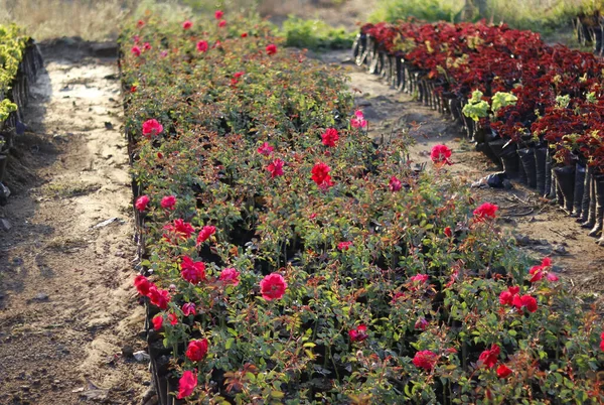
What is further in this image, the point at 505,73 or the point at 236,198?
the point at 505,73

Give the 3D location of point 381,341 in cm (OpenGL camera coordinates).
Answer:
(34, -60, -360)

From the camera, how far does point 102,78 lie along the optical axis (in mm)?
10406

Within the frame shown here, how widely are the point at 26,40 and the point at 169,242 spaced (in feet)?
23.9

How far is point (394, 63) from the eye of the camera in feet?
31.7

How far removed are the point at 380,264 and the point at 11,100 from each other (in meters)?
4.98

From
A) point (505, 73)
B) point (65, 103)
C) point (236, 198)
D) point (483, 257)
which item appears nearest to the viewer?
point (483, 257)

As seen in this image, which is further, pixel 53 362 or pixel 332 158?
pixel 332 158

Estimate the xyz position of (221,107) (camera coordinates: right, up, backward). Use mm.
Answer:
(-600, 713, -6254)

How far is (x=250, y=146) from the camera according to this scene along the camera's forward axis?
221 inches

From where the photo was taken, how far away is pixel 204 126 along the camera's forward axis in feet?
19.3

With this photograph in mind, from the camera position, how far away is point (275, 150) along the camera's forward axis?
18.1 ft

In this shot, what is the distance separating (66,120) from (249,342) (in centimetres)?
590

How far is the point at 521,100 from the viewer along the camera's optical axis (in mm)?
6617

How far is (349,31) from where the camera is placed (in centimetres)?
1455

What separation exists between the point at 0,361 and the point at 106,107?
515cm

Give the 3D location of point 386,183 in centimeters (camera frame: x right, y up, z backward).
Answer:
(47, 10, -464)

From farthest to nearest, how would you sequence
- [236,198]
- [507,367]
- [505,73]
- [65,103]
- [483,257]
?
[65,103] > [505,73] > [236,198] > [483,257] > [507,367]

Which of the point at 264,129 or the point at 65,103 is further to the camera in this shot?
the point at 65,103

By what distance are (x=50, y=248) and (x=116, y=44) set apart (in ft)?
22.1

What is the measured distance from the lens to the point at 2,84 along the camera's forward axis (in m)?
7.27

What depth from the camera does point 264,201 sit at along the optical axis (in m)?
5.03

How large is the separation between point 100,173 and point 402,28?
14.9ft
